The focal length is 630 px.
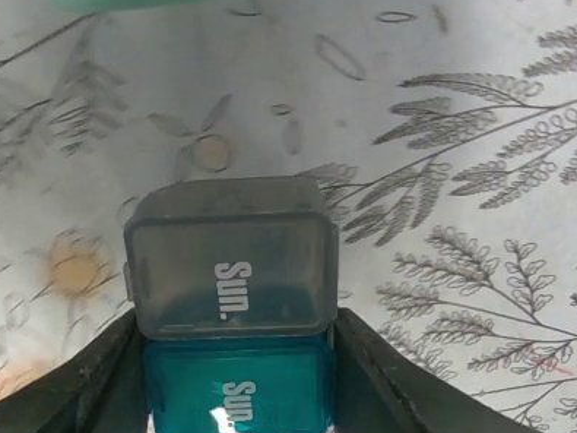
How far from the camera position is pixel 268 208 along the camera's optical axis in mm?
117

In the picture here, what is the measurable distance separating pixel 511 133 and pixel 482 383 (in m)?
0.071

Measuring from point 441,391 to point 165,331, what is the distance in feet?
0.173

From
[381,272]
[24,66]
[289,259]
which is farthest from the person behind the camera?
[381,272]

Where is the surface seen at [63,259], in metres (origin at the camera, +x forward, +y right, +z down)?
(0.157, -0.058, 0.011)

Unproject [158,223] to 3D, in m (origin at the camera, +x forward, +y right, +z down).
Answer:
(0.113, -0.024, 0.001)

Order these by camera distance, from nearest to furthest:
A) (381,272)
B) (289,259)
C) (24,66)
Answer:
1. (289,259)
2. (24,66)
3. (381,272)

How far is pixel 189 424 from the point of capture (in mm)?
127

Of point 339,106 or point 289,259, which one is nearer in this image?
point 289,259

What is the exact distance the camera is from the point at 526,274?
158mm

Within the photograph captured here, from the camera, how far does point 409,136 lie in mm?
143

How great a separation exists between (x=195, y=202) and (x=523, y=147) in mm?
75

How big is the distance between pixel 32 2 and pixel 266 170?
0.061 metres

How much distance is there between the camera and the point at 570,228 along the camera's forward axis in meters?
0.153

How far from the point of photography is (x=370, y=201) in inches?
5.91

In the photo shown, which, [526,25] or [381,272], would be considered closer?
[526,25]

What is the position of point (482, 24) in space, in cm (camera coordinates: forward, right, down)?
(13.3, 3.9, -3.9)

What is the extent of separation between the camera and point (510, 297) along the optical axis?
162mm

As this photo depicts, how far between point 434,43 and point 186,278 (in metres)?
0.071

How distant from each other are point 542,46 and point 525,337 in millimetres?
74

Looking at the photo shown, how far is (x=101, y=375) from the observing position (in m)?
0.098

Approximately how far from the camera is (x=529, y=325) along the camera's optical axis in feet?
0.542

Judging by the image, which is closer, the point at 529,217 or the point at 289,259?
the point at 289,259
